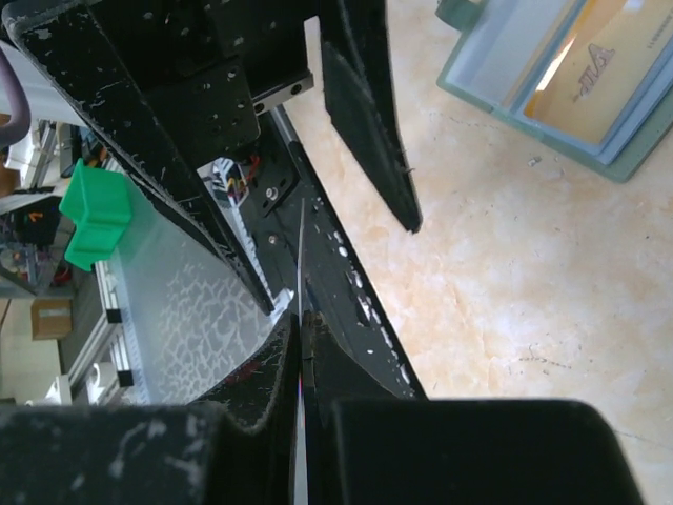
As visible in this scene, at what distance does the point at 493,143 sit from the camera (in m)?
0.331

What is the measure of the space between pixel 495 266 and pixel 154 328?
561mm

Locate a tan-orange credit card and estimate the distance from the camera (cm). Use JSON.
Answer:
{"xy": [607, 57], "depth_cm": 27.2}

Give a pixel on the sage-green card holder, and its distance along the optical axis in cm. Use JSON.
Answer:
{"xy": [607, 137], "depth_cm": 27.2}

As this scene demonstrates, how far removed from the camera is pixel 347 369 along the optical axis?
94 mm

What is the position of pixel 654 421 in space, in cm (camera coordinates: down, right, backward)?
(9.3, 17.6, -25.6)

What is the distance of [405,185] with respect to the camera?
17.9cm

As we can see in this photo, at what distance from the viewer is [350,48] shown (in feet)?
0.521

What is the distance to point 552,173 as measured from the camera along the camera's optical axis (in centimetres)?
30.2

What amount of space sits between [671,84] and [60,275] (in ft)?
13.194

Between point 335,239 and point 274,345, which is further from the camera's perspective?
point 335,239

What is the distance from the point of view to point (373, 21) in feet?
0.518

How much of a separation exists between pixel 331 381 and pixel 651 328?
0.248 meters

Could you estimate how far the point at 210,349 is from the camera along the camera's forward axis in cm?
57.4

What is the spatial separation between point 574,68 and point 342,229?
23.0 centimetres

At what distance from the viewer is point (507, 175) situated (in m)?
0.324

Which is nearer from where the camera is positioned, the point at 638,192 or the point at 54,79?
the point at 54,79

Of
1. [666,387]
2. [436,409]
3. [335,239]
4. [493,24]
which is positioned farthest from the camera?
[335,239]

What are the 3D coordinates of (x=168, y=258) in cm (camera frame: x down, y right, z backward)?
(0.9, -25.4, -67.7)
